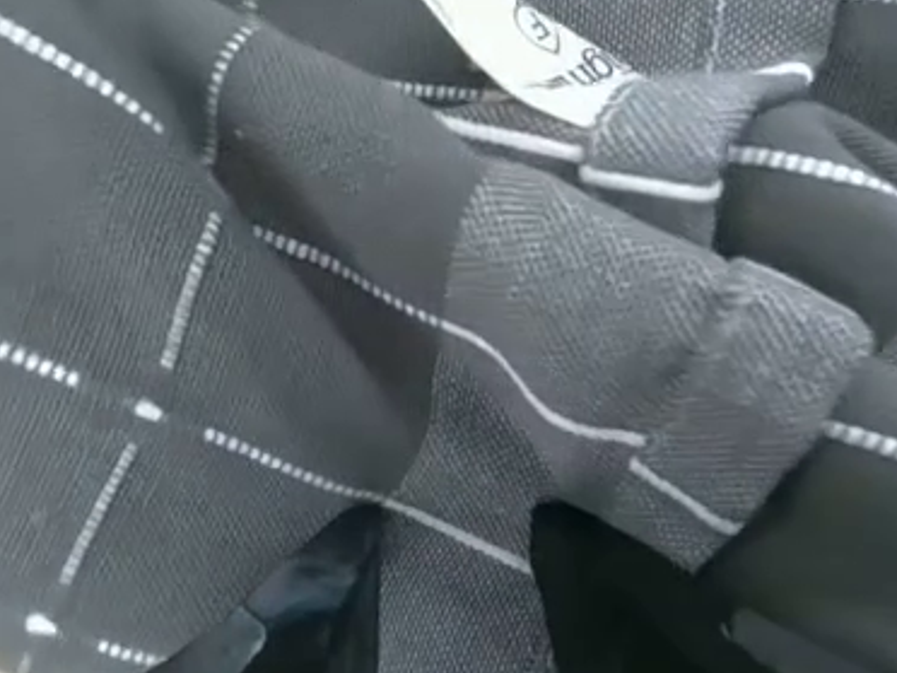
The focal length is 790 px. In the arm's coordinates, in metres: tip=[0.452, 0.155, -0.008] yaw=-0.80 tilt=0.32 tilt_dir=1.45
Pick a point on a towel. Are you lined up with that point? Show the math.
Towel: pixel (449, 510)
Going straight down, the gripper lands at: (470, 533)
Error right in the picture: about -0.002 m
Error up in the picture: about 0.004 m
Picture right, in the arm's axes = (cos(yaw), sin(yaw)) = (cos(-0.80), sin(-0.80)) = (0.697, -0.717)
Picture up, in the arm's axes = (-sin(yaw), cos(yaw)) = (0.717, 0.697)
Move = error right * picture right + error up * picture up = -0.002 * (0.697, -0.717) + 0.004 * (0.717, 0.697) = (0.001, 0.004) m
Target = tip + move = (0.452, 0.155) + (0.001, 0.004) = (0.453, 0.159) m
Length of the move = sqrt(0.001^2 + 0.004^2) = 0.004 m
Lined up (within 0.02 m)? 0.004 < 0.02, so yes
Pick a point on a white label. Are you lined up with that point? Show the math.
White label: pixel (534, 54)
Going straight down, the gripper lands at: (470, 533)
Error right in the picture: about 0.008 m
Error up in the picture: about 0.064 m
Picture right, in the arm's axes = (cos(yaw), sin(yaw)) = (cos(-0.80), sin(-0.80)) = (0.697, -0.717)
Picture up, in the arm's axes = (-sin(yaw), cos(yaw)) = (0.717, 0.697)
Move = error right * picture right + error up * picture up = 0.008 * (0.697, -0.717) + 0.064 * (0.717, 0.697) = (0.051, 0.039) m
Target = tip + move = (0.452, 0.155) + (0.051, 0.039) = (0.503, 0.194) m
Length of the move = sqrt(0.051^2 + 0.039^2) = 0.064 m
Lined up (within 0.02 m)? 0.064 >= 0.02, so no
